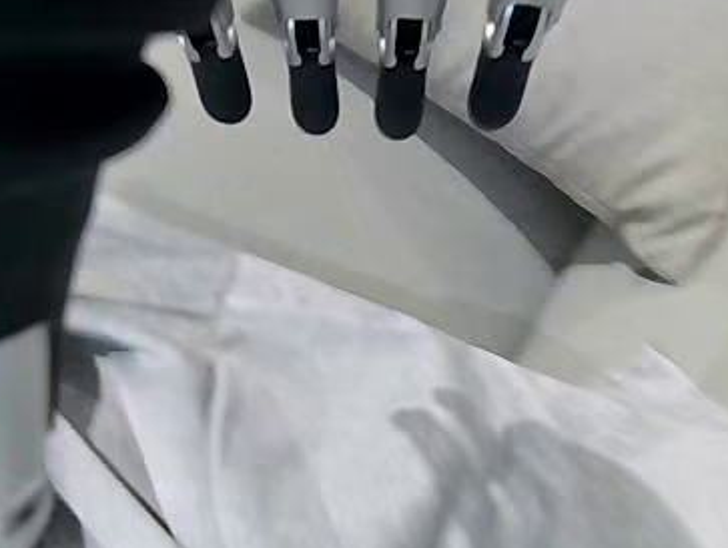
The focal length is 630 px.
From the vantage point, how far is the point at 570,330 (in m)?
0.46

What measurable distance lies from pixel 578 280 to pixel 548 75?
6.28 inches

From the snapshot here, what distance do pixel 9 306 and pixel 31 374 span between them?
11 millimetres

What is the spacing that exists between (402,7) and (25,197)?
0.11m

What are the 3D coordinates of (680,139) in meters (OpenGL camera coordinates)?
(0.201, 0.086, -0.402)

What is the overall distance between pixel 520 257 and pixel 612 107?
142 mm

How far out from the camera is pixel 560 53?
41.3 centimetres

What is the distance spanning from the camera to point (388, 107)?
0.18 meters

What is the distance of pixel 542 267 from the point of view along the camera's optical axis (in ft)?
1.67

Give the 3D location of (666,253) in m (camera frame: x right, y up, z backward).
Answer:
(0.192, 0.013, -0.405)

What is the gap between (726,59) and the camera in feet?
1.32

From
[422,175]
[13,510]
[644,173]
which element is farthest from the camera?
[422,175]

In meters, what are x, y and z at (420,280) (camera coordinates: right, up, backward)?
(0.043, -0.004, -0.491)

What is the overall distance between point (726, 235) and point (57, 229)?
0.42 meters

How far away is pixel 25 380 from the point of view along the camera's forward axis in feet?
0.22

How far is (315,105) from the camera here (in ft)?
0.58

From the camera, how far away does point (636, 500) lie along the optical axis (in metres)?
0.17

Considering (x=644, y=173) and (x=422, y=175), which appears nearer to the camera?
(x=644, y=173)

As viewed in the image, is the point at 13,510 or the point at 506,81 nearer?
the point at 13,510

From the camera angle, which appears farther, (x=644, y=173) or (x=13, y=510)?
(x=644, y=173)

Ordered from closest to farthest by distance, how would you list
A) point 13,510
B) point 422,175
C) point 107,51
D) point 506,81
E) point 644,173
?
1. point 107,51
2. point 13,510
3. point 506,81
4. point 644,173
5. point 422,175

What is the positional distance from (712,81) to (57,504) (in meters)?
0.42

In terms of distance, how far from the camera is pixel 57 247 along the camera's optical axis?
6.2 centimetres
